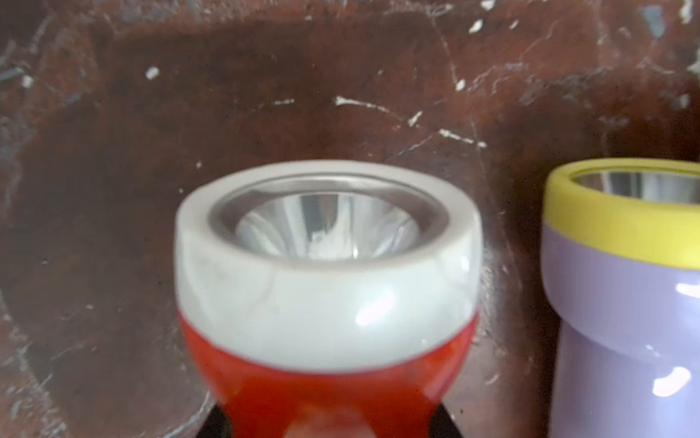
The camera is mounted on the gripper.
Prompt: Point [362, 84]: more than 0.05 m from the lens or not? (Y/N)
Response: Y

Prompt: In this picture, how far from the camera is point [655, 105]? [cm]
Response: 12 cm

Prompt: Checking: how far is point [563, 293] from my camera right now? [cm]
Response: 10 cm

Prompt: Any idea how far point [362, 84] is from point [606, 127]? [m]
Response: 0.07 m

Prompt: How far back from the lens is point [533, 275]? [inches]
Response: 5 in

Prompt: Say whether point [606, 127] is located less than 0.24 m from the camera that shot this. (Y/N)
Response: Y

